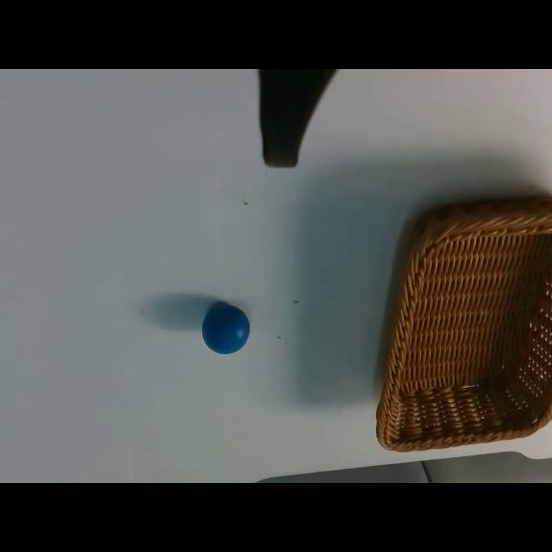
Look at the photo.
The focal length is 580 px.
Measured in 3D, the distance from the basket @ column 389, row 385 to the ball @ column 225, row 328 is seventeen centimetres.
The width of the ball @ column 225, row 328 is four centimetres.
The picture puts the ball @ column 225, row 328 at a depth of fifty-one centimetres.
